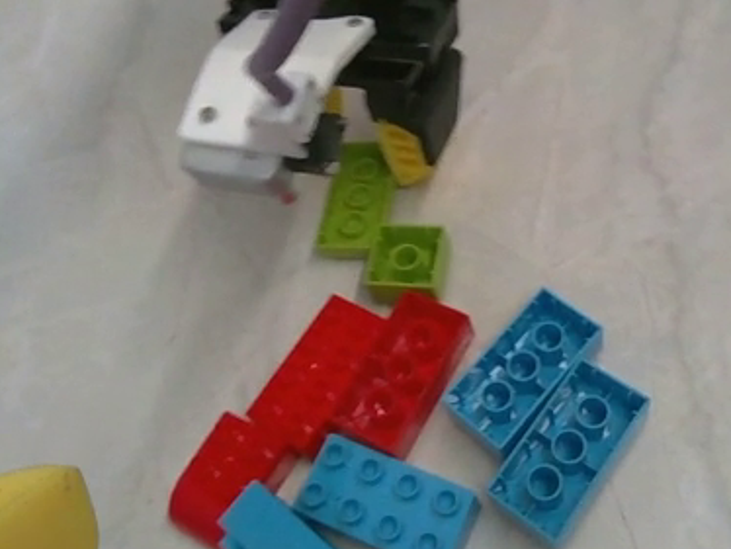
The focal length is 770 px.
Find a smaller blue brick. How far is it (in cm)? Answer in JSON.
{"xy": [505, 389], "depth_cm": 30.0}
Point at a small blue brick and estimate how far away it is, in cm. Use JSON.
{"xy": [579, 438], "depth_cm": 28.4}
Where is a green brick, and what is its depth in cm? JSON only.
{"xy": [360, 194], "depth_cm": 38.1}
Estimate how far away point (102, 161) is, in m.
0.434
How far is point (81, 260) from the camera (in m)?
0.396
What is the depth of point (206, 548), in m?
0.303
